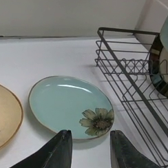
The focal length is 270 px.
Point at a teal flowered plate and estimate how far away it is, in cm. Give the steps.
Location: (67, 104)
Edges: (30, 91), (113, 123)
Span in the image = √((113 - 30)² + (123 - 91)²) = 89 px
Real span ≈ 19.6 cm
Distance = focal length · real span / span in the image = 270 · 19.6 / 89 = 59.5 cm
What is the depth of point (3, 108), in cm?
53.8
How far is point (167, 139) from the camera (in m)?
0.666
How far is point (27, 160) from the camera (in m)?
0.098
